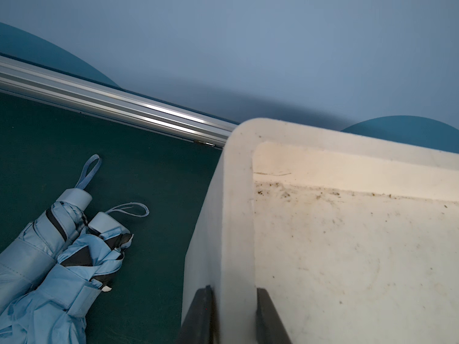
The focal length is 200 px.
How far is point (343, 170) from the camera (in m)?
0.129
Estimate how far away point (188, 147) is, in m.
0.410
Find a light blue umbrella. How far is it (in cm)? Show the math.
Pixel: (20, 267)
Edges: (24, 229), (56, 260)
Size in pixels = √((56 - 24)² + (260 - 229)²) = 45 px
Actual size ≈ 5.5 cm
Depth = focal length · actual size / size in pixels = 200 · 5.5 / 45 = 24.4 cm
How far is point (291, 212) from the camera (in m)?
0.136
